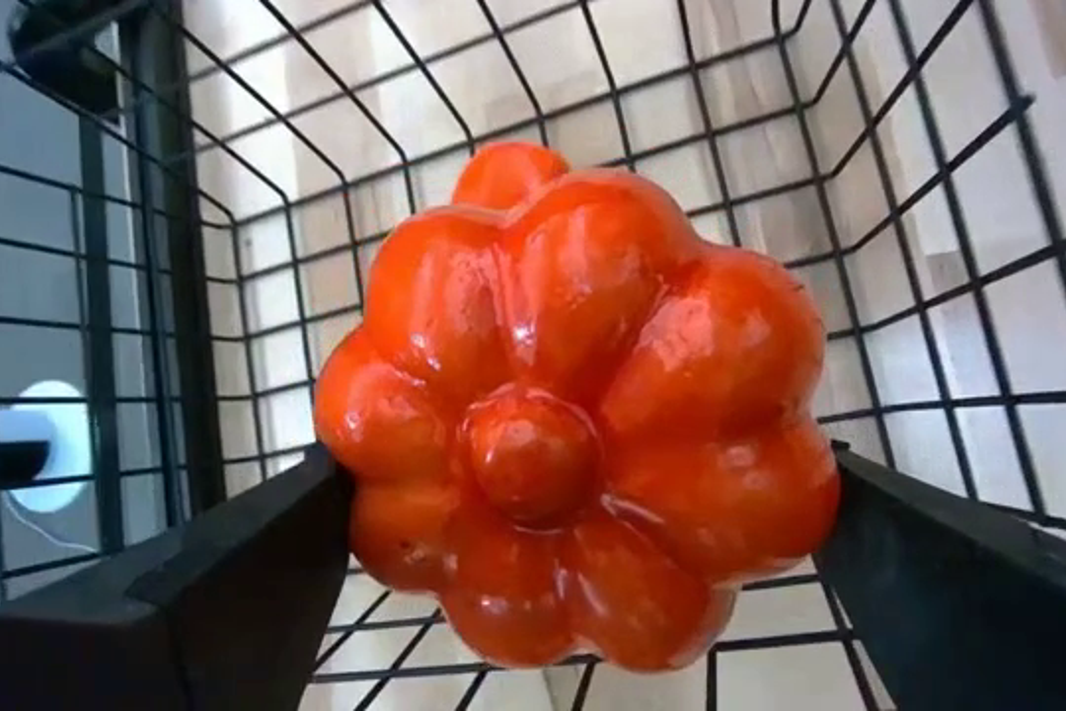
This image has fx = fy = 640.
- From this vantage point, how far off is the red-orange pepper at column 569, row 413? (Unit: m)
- 0.09 meters.
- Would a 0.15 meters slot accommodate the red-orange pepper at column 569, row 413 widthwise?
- Yes.
